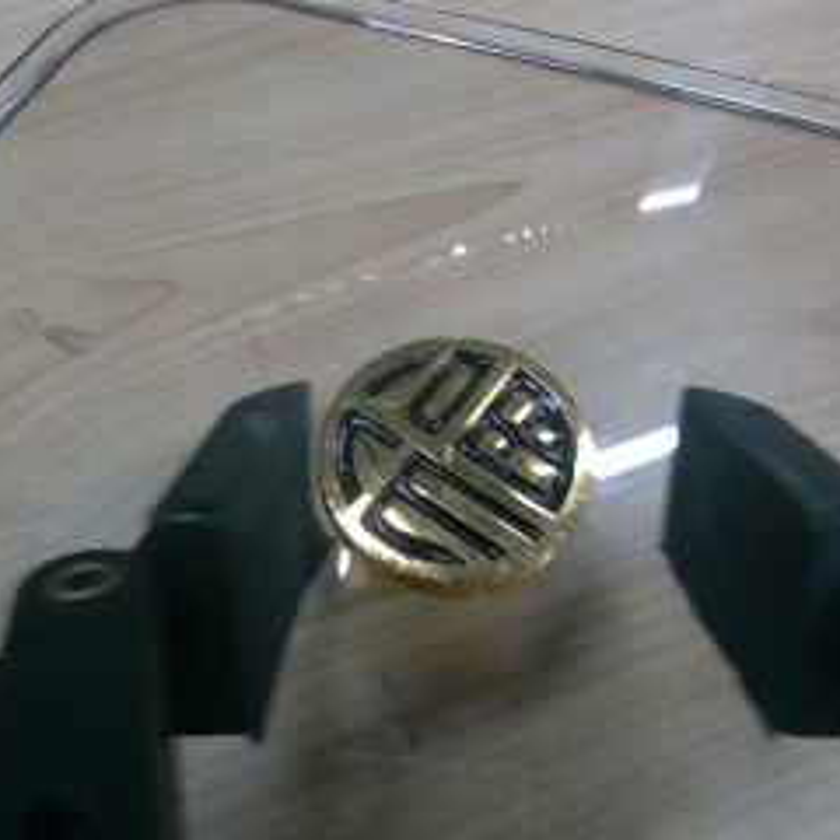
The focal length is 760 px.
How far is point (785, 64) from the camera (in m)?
0.18
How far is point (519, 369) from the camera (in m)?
0.10
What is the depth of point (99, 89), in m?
0.17
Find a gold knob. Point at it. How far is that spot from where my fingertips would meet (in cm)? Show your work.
Where the fingertips would meet: at (488, 471), depth ≈ 11.4 cm
Gold knob: at (460, 463), depth ≈ 9.0 cm
Ahead = object depth - fingertip depth = 9.0 - 11.4 = -2.4 cm
Right of the fingertips ≈ -0.5 cm
Down from the fingertips ≈ -0.2 cm
Total distance = sqrt(ahead^2 + right^2 + down^2) = sqrt((-2.4)^2 + (-0.5)^2 + (-0.2)^2) = 2.5 cm
